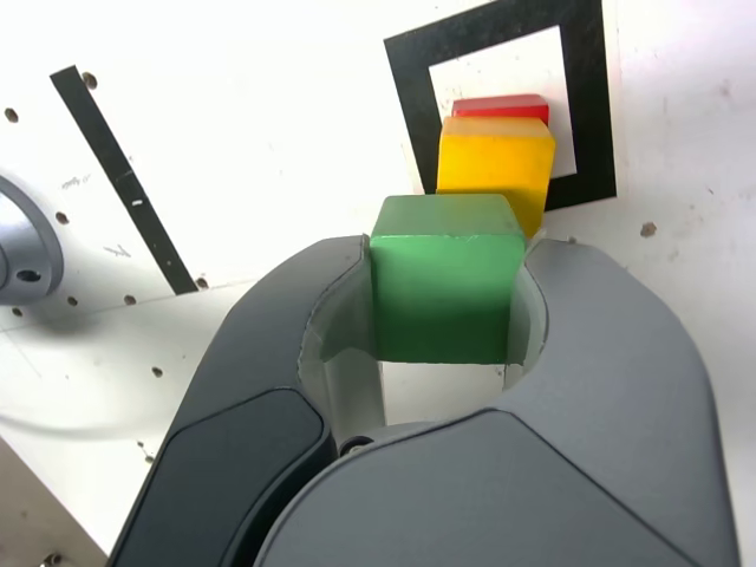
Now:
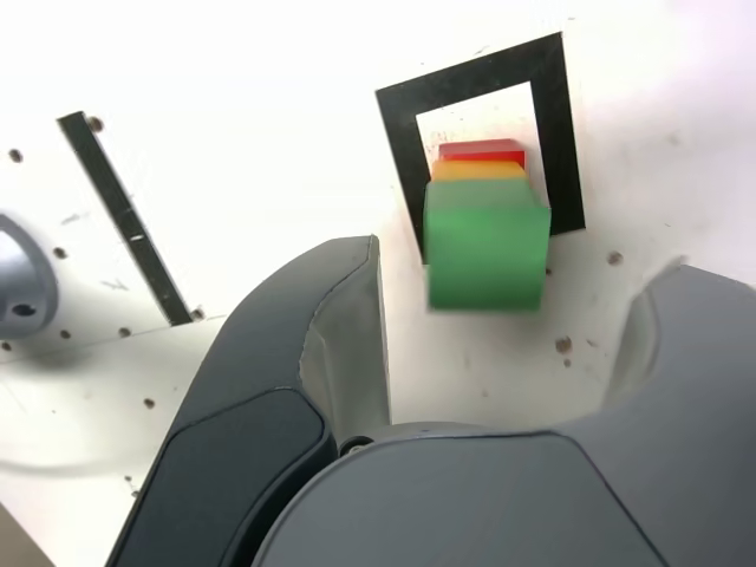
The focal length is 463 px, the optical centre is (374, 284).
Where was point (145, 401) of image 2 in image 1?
[153, 369]
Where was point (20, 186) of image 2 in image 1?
[18, 146]
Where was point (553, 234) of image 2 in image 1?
[576, 204]
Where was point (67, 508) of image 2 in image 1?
[86, 469]
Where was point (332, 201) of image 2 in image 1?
[338, 163]
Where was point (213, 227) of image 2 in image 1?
[214, 191]
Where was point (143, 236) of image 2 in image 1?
[142, 201]
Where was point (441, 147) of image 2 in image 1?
[455, 103]
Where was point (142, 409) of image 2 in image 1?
[151, 377]
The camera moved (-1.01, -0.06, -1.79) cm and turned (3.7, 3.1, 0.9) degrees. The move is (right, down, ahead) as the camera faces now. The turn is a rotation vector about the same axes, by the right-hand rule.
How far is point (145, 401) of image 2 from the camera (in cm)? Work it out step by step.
Match in image 1: (153, 369)
Lens distortion: small
Without the rotation = (153, 369) rotated by (-3.7, -3.1, -0.9) degrees = (120, 407)
Disparity in x = 120 − 145 = -25 px
Pixels from centre = 120 − 374 = -254 px
Depth = (focal length × move right − pixels from centre × move ahead) / disparity = (463 × (-1.01) − (-254) × (-1.79)) / (-25) = (-467.63 − 454.66) / (-25) = -922.29 / (-25) = 36.9 cm
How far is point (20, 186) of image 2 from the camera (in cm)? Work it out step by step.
Match in image 1: (18, 146)
Lens distortion: small
Without the rotation = (18, 146) rotated by (-3.7, -3.1, -0.9) degrees = (-19, 179)
Disparity in x = -19 − 20 = -39 px
Pixels from centre = -19 − 374 = -393 px
Depth = (focal length × move right − pixels from centre × move ahead) / disparity = (463 × (-1.01) − (-393) × (-1.79)) / (-39) = (-467.63 − 703.47) / (-39) = -1171.1 / (-39) = 30.0 cm
